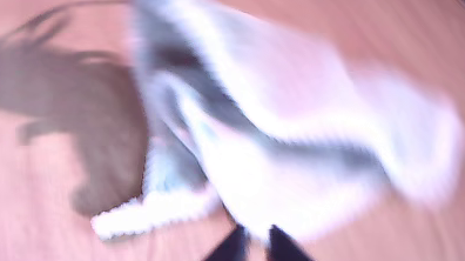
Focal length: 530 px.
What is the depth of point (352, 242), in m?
0.322
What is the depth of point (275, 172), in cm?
34.8
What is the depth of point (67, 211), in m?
0.314
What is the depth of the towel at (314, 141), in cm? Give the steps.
True size ≈ 22.4 cm
Edge pixels: (145, 110), (459, 169)
Size in the image = √((459 - 145)² + (169 - 110)²) = 319 px
Distance = focal length × true size / size in the image = 530 × 22.4 / 319 = 37.2 cm
